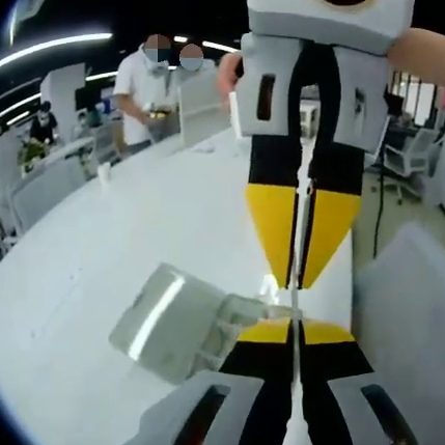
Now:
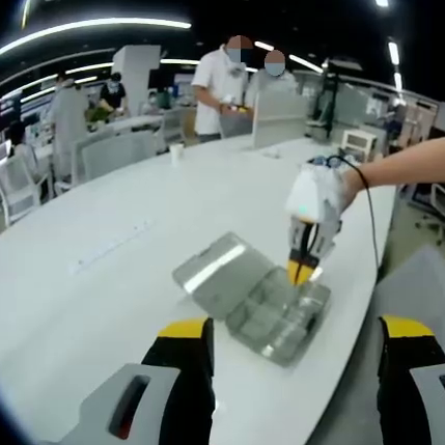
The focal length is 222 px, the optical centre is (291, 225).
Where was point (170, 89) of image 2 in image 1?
[100, 106]
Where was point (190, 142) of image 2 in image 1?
[123, 156]
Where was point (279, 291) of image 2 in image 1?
[240, 328]
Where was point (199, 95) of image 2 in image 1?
[123, 104]
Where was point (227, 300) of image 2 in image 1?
[182, 356]
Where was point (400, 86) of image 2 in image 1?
hidden
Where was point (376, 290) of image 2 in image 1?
[356, 288]
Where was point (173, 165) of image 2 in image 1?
[102, 189]
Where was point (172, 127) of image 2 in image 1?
[105, 144]
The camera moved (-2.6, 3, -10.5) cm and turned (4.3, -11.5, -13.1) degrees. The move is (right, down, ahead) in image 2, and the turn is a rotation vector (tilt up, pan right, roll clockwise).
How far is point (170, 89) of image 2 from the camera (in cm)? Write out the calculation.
Match in image 1: (100, 106)
Lens distortion: too large to triangulate
Depth by eye ≈ 291.2 cm
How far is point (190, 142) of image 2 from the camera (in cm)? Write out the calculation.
Match in image 1: (123, 156)
Lens distortion: too large to triangulate
Depth by eye ≈ 276.6 cm
